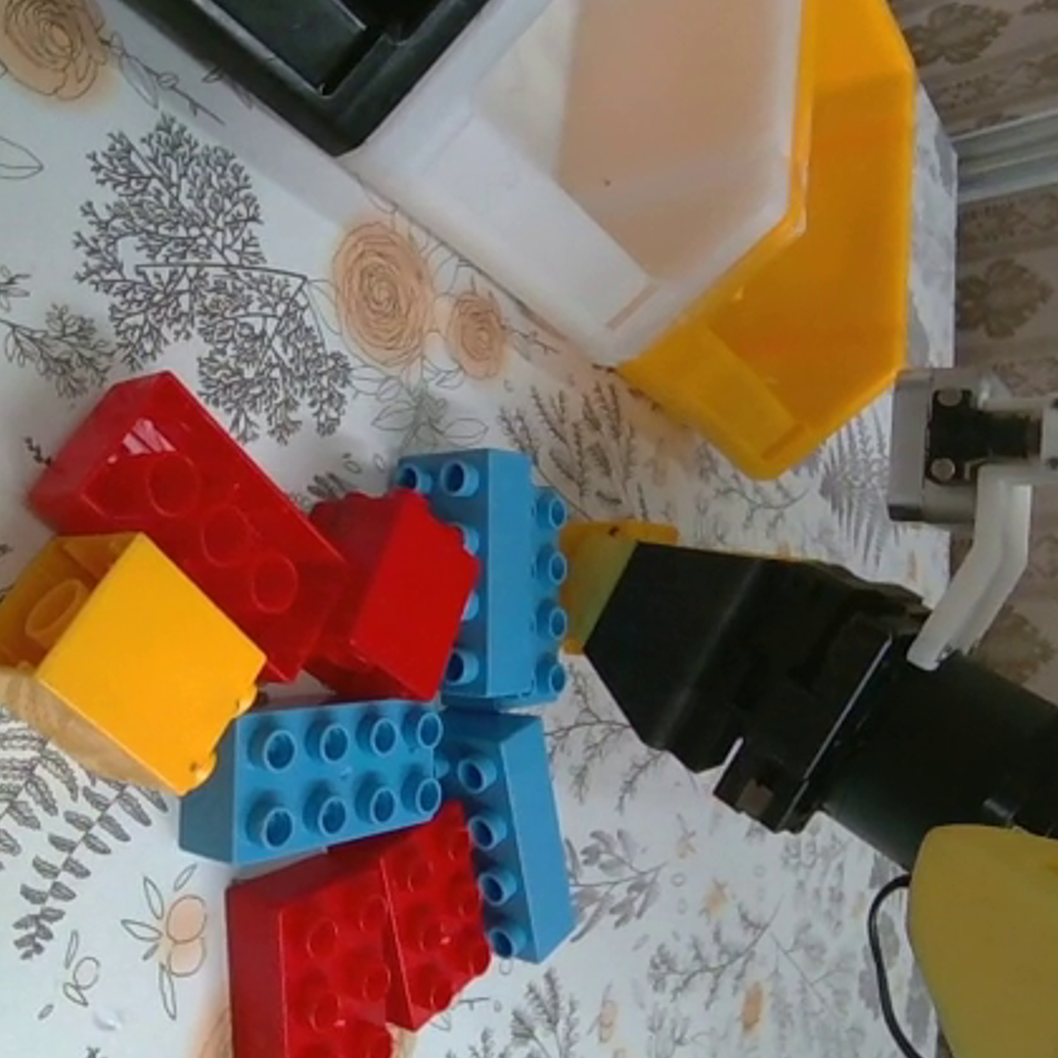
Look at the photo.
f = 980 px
> Which side of the yellow lego at (104, 646), left or right from the camera's view, can a gripper come in from sideways with no risk of bumping the blue brick at (306, 777)? Format: JSON
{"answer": "left"}
> Suppose the blue brick at (306, 777) is dragged straight away from the yellow lego at (104, 646). Which way does it move in the camera's view, right or left? Format: JSON
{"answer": "right"}
